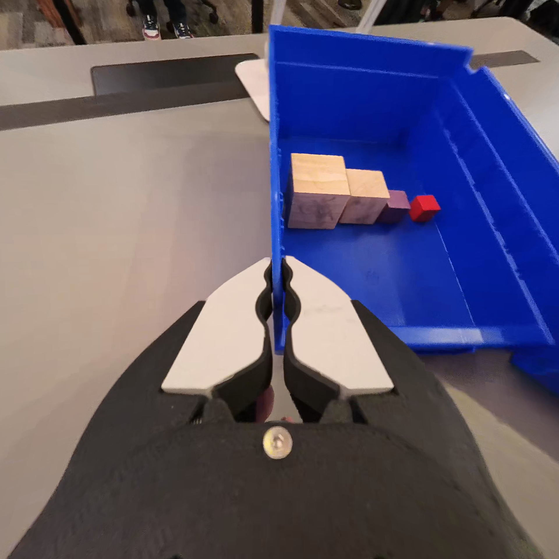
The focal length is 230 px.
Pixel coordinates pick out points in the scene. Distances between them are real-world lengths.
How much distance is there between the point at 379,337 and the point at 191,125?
1.157 ft

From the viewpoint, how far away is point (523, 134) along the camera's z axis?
19.6cm

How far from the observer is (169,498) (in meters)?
0.041

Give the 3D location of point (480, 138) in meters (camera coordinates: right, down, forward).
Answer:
(0.193, -0.136, 0.225)

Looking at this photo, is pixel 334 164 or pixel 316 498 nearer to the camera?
pixel 316 498

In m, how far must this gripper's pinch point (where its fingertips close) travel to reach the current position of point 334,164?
0.138

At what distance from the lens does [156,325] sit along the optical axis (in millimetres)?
199

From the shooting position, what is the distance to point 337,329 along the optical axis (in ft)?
0.264

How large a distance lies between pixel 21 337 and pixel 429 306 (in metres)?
0.352

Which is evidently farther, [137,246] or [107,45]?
[107,45]

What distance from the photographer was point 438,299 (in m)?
0.230

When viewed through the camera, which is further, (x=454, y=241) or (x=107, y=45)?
(x=107, y=45)

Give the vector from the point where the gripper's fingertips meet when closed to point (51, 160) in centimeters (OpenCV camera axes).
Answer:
(-25.5, -12.3, 12.0)

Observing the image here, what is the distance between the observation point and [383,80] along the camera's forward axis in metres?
0.260

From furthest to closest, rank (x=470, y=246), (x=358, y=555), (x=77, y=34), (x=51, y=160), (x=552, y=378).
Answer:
1. (x=77, y=34)
2. (x=51, y=160)
3. (x=470, y=246)
4. (x=552, y=378)
5. (x=358, y=555)

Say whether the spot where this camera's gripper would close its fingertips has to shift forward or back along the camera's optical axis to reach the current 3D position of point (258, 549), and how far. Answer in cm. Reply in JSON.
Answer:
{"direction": "back", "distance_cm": 10.6}

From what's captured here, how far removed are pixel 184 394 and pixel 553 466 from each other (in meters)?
0.287

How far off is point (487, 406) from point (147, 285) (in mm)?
310

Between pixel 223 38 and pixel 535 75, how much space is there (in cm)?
60.1

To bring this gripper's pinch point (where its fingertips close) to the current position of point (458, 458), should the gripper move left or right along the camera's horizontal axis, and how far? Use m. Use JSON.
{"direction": "right", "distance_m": 0.038}

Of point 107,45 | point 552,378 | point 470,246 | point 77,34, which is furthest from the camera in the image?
point 77,34

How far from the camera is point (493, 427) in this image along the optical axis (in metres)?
0.189

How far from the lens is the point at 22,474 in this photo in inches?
6.00

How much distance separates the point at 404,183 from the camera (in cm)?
29.3

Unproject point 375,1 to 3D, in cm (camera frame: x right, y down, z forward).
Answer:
(12.8, -37.3, 31.5)

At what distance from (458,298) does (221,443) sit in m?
0.263

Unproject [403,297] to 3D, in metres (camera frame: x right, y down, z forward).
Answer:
(0.121, 0.017, 0.227)
